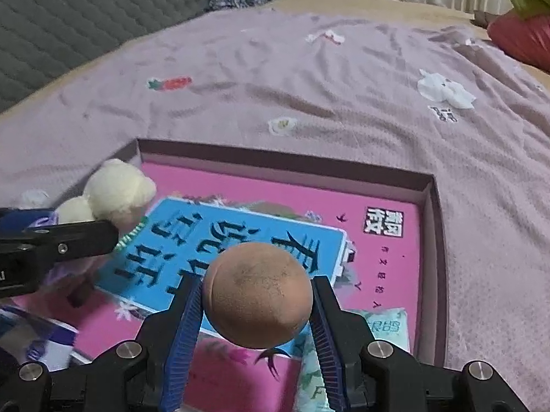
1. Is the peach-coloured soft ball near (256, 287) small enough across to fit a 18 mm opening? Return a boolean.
false
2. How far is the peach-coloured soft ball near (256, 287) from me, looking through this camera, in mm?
around 100 mm
